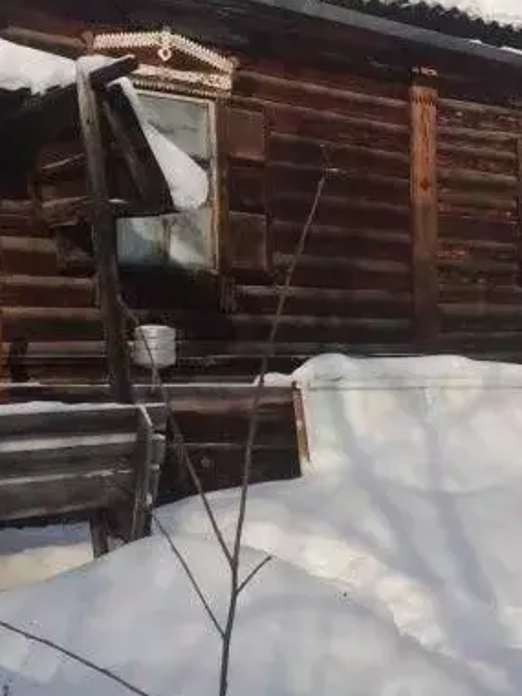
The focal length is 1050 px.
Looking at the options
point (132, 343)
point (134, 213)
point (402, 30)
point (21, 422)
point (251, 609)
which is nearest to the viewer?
point (251, 609)

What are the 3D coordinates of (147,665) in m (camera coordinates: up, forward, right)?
(-1.02, 3.48, -0.36)

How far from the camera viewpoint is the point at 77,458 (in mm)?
4817

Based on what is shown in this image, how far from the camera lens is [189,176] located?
5.95 m

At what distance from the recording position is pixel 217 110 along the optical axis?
7.78 meters

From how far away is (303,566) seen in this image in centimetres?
476

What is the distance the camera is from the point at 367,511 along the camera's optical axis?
532 centimetres

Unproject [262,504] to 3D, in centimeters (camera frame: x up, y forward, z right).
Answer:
(-77, 524, 1)

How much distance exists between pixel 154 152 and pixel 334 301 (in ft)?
10.4

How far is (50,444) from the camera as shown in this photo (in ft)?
15.5

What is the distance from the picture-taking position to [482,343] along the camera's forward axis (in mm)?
9335

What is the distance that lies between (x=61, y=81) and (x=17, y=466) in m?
2.21

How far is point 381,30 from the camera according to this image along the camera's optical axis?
8244 mm

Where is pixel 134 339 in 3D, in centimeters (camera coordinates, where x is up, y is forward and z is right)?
(6, 697, -82)

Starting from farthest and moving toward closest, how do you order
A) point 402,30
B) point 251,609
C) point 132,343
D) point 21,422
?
point 402,30
point 132,343
point 21,422
point 251,609

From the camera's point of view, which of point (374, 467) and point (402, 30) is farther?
point (402, 30)

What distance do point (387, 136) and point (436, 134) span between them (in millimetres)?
568

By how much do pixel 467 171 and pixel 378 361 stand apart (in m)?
3.44

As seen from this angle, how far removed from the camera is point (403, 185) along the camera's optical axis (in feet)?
29.1

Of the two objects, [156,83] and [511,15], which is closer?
[156,83]

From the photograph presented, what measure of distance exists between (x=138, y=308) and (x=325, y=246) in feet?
5.85

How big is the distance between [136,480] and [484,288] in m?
5.24

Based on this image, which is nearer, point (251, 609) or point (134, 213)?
point (251, 609)
